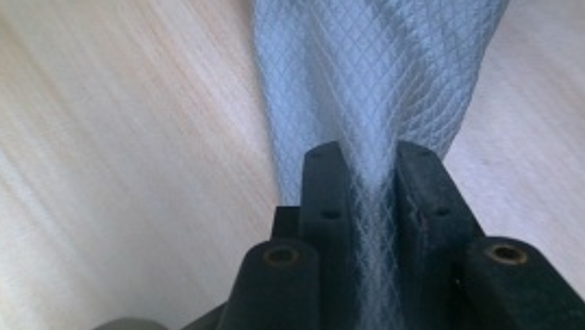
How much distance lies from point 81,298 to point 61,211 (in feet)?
0.080

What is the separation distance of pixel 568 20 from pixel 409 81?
0.073 metres

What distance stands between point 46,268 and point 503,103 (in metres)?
0.135

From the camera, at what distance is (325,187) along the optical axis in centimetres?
8.0

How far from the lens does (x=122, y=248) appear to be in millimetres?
134

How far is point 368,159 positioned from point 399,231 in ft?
0.045

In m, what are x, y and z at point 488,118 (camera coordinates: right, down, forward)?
(0.055, -0.013, 0.129)

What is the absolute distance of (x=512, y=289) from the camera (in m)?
0.055

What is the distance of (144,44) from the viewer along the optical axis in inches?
5.41

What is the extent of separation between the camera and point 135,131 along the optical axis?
0.446ft

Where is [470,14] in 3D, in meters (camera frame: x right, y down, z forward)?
(0.037, -0.031, 0.093)

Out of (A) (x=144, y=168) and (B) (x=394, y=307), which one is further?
(A) (x=144, y=168)

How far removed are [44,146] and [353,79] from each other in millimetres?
96

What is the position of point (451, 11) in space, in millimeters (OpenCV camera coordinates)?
(32, -31, 93)

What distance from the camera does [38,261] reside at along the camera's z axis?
0.135 metres

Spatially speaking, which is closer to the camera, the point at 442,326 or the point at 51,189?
the point at 442,326

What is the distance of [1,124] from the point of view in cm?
13.9

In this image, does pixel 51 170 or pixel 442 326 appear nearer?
pixel 442 326

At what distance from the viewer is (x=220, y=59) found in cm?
13.6

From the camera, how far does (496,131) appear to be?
128 mm
